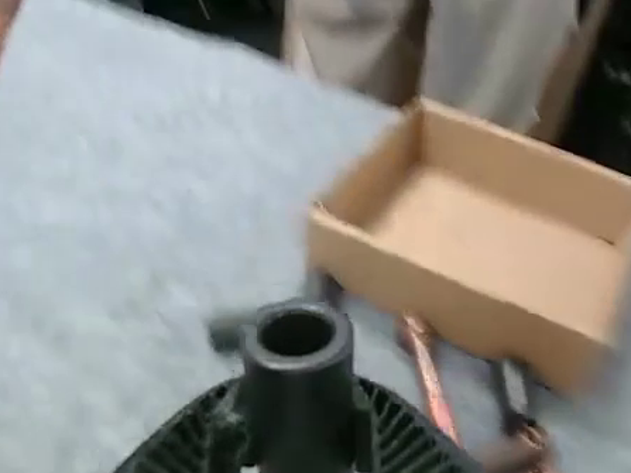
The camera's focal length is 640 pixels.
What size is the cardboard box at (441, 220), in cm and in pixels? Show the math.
Actual span: about 15.8 cm
Edge pixels: (340, 179), (624, 296)
Apparent span = sqrt((624 - 340)^2 + (296 - 179)^2) = 307 px
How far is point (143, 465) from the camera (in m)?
0.100
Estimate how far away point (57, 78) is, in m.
0.474
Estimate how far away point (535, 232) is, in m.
0.391
